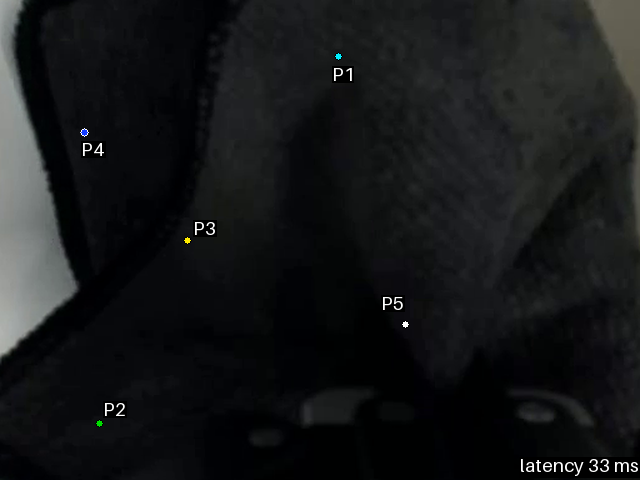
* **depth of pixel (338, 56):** 13.7 cm
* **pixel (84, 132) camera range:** 21.2 cm
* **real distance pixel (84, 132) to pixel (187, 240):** 7.6 cm
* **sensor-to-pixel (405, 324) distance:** 13.4 cm
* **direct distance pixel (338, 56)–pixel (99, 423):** 7.1 cm
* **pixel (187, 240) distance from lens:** 14.8 cm
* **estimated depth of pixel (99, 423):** 14.9 cm
